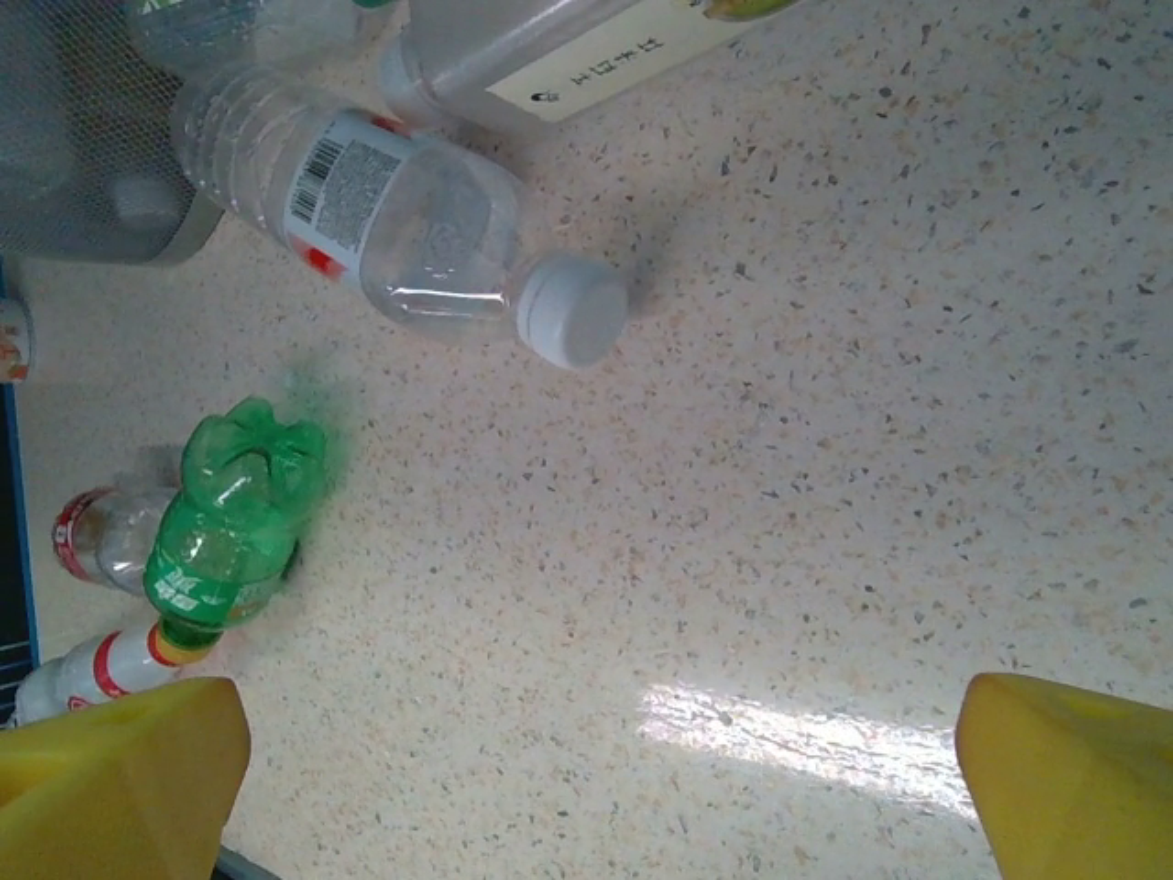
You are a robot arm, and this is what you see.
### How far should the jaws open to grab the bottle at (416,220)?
~5.3 cm

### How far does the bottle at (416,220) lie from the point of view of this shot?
~21.5 cm

